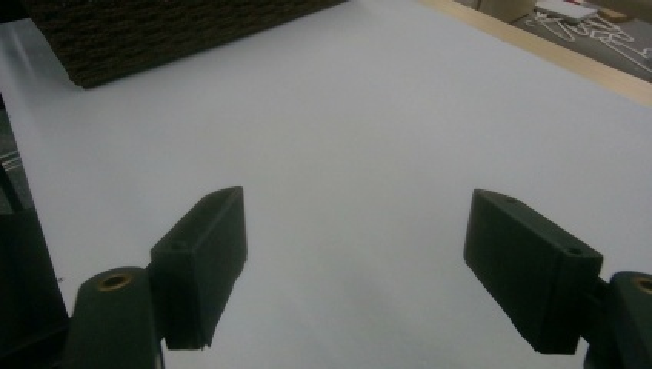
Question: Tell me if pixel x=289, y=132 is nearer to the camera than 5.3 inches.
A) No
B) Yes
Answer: A

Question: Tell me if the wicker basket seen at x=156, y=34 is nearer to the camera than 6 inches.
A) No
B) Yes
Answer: A

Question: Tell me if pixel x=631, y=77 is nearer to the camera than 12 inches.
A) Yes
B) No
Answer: B

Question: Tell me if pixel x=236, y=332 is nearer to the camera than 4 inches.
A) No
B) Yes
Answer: A

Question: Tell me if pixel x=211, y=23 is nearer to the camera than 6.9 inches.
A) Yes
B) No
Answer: B

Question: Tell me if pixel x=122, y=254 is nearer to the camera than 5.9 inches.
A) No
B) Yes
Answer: A

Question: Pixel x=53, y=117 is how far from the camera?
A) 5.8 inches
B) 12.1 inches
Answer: B

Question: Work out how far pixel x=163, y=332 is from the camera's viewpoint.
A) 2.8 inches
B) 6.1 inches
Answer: A

